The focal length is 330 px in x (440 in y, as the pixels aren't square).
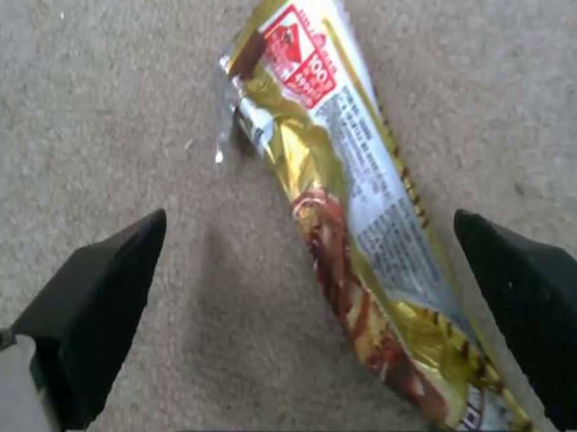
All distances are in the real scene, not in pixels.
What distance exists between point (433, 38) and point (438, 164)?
47 millimetres

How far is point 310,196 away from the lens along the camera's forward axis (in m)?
0.130

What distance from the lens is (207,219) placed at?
0.151 metres

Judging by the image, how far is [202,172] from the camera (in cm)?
15.3

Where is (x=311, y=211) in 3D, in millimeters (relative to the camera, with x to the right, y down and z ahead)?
(9, -1, 130)

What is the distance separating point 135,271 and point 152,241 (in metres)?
0.013

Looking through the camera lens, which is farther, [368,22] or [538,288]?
[368,22]

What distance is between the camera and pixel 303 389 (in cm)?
14.3

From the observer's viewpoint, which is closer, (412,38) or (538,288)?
(538,288)

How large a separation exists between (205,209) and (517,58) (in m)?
0.158

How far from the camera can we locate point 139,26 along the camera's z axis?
15.5cm

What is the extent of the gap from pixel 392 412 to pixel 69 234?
0.496 feet

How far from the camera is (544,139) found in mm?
154

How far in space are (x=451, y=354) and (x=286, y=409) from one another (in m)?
0.068

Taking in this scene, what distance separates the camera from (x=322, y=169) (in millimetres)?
131

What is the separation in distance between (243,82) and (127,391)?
0.358 ft

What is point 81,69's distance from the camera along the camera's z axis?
152mm

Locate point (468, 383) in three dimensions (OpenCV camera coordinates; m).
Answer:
(0.066, 0.046, 0.122)

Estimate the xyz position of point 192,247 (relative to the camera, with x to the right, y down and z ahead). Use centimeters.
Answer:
(-4.4, 1.1, 14.9)

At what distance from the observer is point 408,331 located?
12.6 cm

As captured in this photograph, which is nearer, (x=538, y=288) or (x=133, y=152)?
(x=538, y=288)
